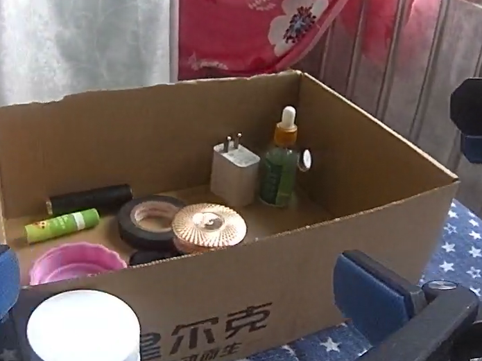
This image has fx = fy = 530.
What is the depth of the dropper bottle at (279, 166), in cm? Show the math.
Real span ≈ 9.6 cm
Endpoints: (272, 205), (290, 106)
Span in pixels = √((290 - 272)² + (205 - 106)²) = 101 px
Distance from the camera = focal length × real span / span in pixels = 530 × 9.6 / 101 = 50.4 cm
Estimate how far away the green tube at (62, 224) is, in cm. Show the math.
Real span ≈ 6.7 cm
Endpoints: (25, 235), (99, 215)
Span in pixels = √((99 - 25)² + (235 - 215)²) = 77 px
Distance from the camera = focal length × real span / span in pixels = 530 × 6.7 / 77 = 46.1 cm
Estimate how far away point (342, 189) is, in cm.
45.8
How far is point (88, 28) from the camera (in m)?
1.197
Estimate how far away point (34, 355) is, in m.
0.217
